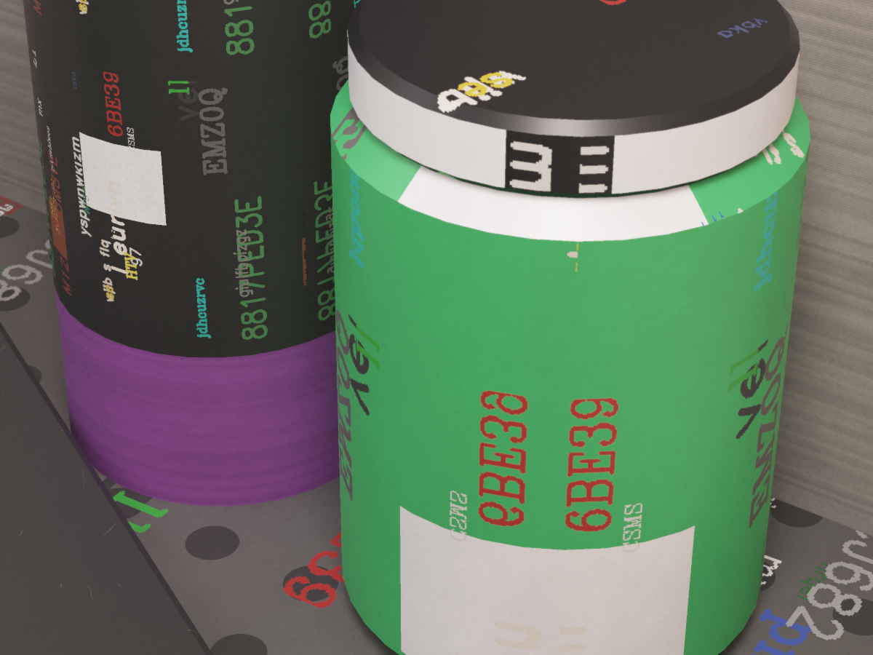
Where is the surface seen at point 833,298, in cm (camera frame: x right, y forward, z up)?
(8.3, 45.3, 0.6)

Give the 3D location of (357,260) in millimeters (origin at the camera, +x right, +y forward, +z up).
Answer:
(-14, 395, 12)

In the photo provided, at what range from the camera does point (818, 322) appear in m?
0.458

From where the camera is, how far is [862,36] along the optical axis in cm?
42.0

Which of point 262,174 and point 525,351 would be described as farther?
point 262,174

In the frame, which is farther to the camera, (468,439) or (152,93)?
(152,93)

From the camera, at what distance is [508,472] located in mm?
395

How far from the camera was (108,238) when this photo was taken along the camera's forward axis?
1.485 feet

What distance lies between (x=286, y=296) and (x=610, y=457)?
0.097 metres

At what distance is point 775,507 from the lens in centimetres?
48.5

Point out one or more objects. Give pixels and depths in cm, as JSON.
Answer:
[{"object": "jar", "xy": [562, 318], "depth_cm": 37.5}]

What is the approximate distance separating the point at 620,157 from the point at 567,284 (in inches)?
0.96

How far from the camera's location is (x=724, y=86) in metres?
0.370

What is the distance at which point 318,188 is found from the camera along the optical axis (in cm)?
45.0

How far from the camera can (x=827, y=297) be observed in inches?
17.86

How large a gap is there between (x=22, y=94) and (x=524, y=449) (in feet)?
0.779

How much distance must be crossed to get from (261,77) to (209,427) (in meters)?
0.085

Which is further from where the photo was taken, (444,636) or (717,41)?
(444,636)
